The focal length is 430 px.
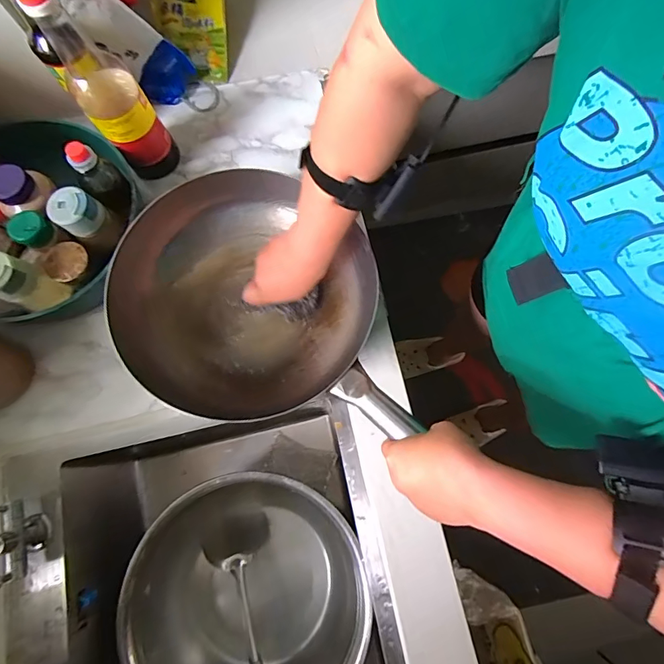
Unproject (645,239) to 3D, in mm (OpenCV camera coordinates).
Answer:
(145, -43, 188)

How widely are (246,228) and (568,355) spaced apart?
44.9 cm

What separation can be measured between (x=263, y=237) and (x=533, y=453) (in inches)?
38.14

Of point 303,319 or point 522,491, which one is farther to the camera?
point 303,319

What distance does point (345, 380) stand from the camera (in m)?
0.488

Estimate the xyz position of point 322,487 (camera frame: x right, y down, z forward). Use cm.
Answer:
(-1.5, 26.3, 75.5)

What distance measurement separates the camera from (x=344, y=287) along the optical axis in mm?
588

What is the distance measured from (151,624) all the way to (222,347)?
0.364 m

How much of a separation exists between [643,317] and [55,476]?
706 millimetres

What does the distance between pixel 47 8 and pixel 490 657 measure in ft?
3.316

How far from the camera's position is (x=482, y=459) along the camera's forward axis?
0.363 metres

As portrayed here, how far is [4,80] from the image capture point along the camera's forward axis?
2.012ft

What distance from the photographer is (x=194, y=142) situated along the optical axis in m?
0.676

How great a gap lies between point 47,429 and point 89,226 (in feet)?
0.913

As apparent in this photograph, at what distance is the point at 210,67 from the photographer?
0.694 metres

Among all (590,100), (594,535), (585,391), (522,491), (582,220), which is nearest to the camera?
(590,100)

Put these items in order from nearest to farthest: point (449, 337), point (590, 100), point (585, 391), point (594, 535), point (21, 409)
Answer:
point (590, 100)
point (594, 535)
point (585, 391)
point (21, 409)
point (449, 337)

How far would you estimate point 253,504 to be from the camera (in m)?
0.711

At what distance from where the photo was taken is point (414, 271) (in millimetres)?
1443

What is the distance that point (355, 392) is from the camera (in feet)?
1.575

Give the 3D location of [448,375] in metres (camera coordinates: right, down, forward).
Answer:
(0.410, 0.148, 1.490)

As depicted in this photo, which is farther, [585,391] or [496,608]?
[496,608]

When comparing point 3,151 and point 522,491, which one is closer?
point 522,491
